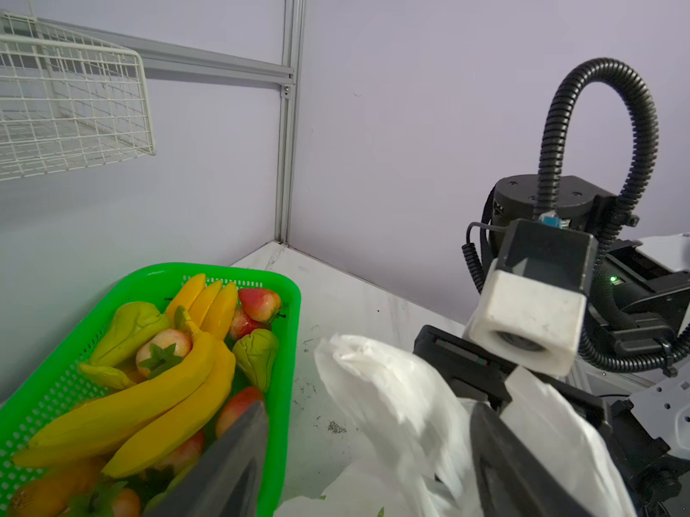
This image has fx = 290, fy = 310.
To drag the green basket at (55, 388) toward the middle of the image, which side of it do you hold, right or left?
right
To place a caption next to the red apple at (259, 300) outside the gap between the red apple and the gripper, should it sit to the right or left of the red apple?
left
